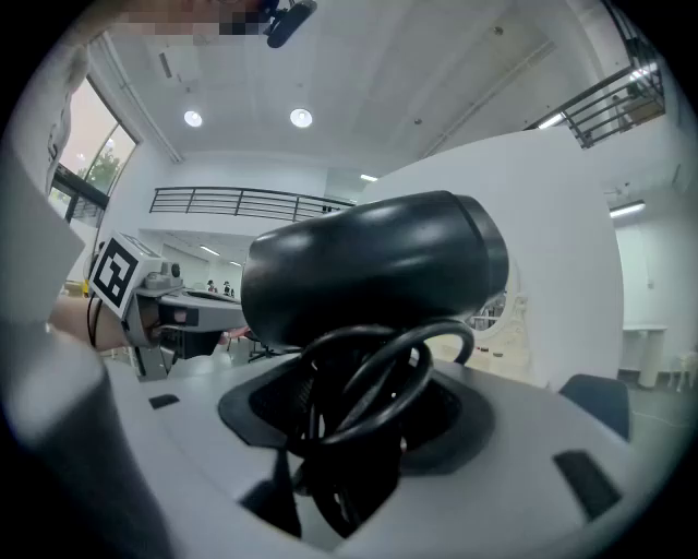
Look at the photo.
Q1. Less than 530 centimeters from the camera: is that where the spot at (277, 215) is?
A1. yes

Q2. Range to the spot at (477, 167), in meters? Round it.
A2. 0.90 meters

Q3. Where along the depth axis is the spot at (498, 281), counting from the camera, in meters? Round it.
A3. 0.07 meters

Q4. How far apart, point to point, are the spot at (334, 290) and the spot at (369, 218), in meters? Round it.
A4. 0.04 meters

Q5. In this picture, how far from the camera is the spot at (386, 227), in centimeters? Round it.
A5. 8 centimeters

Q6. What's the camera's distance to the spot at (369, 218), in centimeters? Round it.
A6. 9 centimeters

